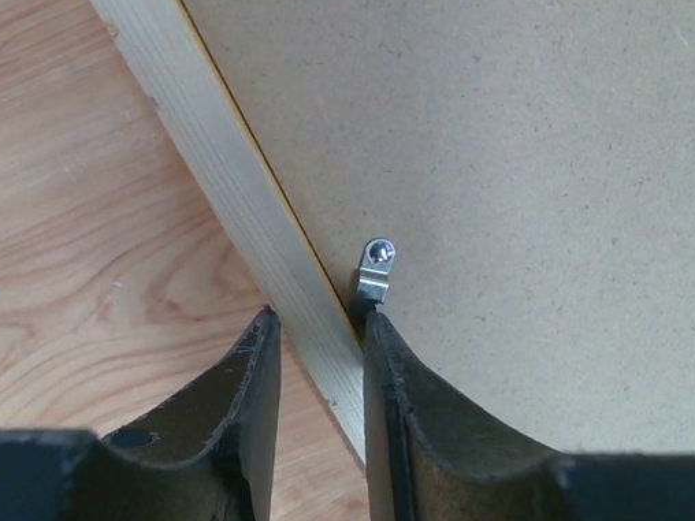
Prompt: Need depth of the surface at [252, 297] from the camera. (Unit: centimeters) Roughly is fine. Reply in plain English.
Response: I'd estimate 16 centimetres.

Prompt: Checking: how far is the surface at [378, 237] from my camera right now (centimeters)? Roughly is fine. Reply in plain English.
Response: The camera is 15 centimetres from the surface at [378, 237].

Prompt: I want the one farther from the camera, the surface at [586, 434] or the surface at [30, 40]. Reply in plain English.
Response: The surface at [586, 434] sits farther back.

Prompt: Is the surface at [504, 93] less than 34 centimetres out from the lens?
Response: Yep.

Prompt: Guess how far the surface at [353, 309] is from the lens. (Unit: centimeters) Roughly is fine. Reply in plain English.
Response: The camera is 16 centimetres from the surface at [353, 309].

Prompt: Guess how far the surface at [651, 137] is from the lens. (Unit: centimeters) Roughly is fine. Reply in plain English.
Response: About 15 centimetres.

